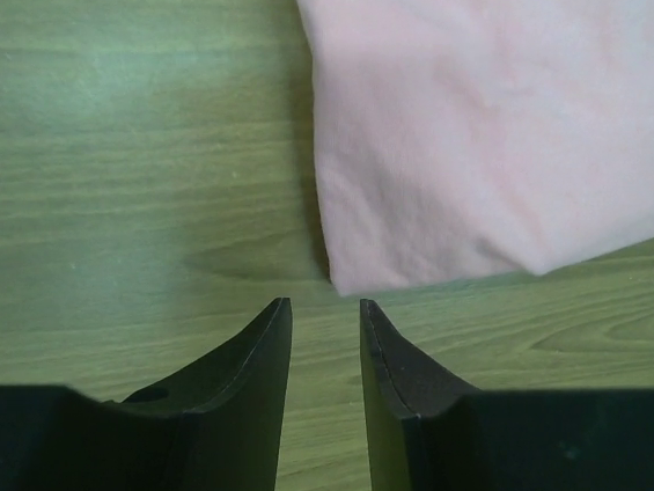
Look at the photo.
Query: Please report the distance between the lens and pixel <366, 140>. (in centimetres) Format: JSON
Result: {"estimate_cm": 16.0}
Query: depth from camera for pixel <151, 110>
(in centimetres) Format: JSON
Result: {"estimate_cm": 16.8}
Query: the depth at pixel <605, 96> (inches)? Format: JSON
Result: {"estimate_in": 6.8}
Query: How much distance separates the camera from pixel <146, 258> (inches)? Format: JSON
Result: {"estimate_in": 7.2}
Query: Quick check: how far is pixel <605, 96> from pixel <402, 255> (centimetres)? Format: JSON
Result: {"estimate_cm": 10.0}
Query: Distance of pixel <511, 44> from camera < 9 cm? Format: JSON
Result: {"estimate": false}
